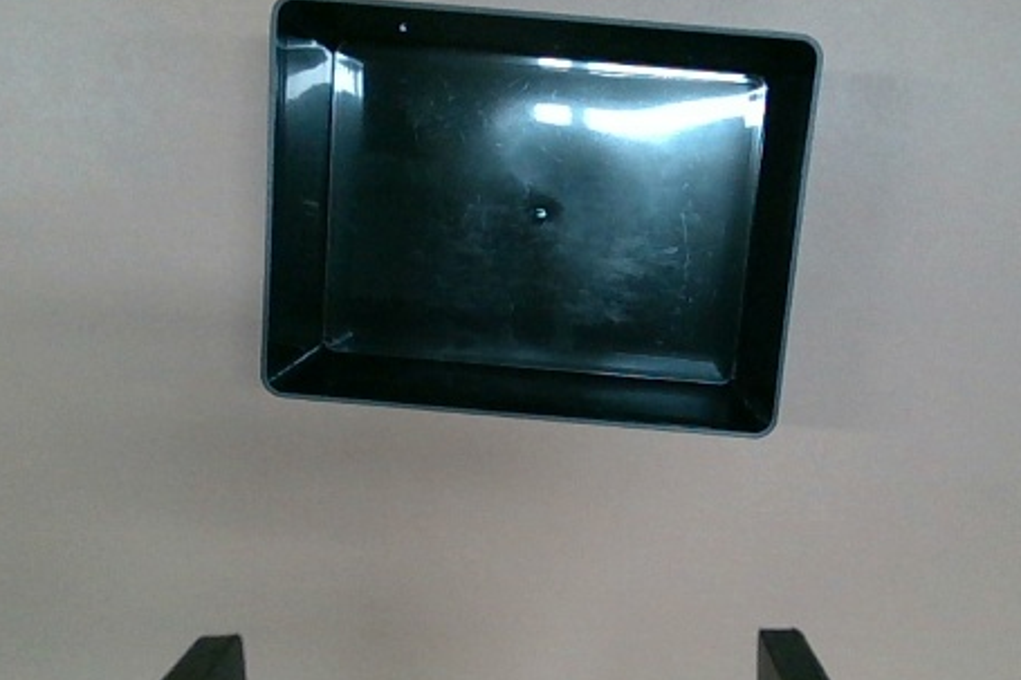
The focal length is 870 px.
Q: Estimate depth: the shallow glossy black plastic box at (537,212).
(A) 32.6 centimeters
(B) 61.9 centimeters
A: B
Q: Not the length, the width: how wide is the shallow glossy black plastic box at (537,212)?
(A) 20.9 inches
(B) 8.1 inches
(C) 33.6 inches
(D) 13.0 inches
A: D
